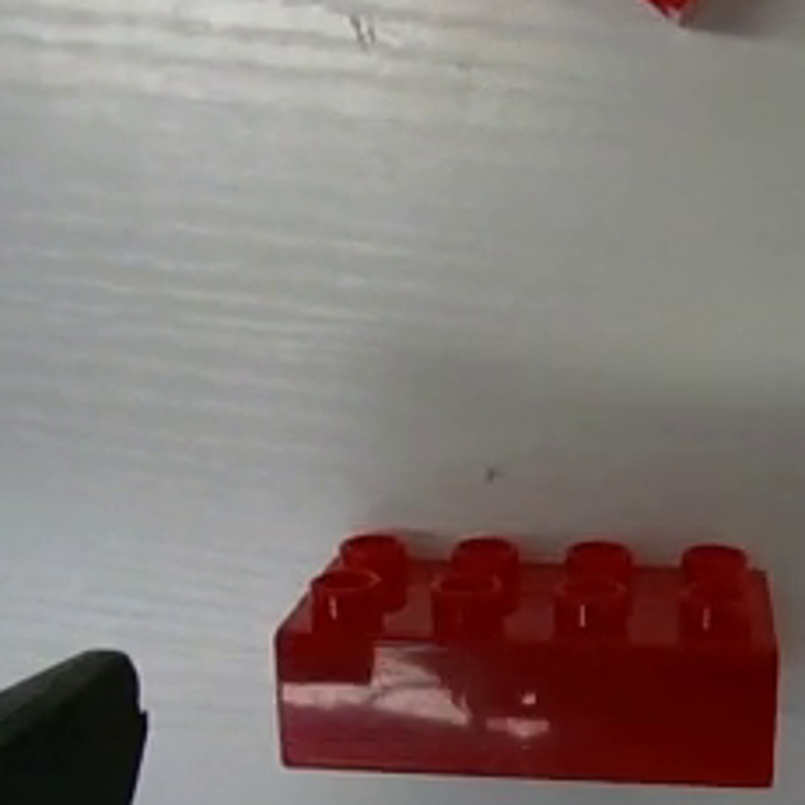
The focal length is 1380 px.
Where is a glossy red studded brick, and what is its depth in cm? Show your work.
Pixel: (467, 663)
Opposite edges: (277, 653), (777, 668)
Size in the image = √((777 − 277)² + (668 − 653)²) = 500 px
Physical size ≈ 6.3 cm
Depth = focal length × physical size / size in the image = 1380 × 6.3 / 500 = 17.4 cm
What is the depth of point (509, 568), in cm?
19.1
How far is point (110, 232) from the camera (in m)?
0.19
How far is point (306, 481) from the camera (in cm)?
20.0
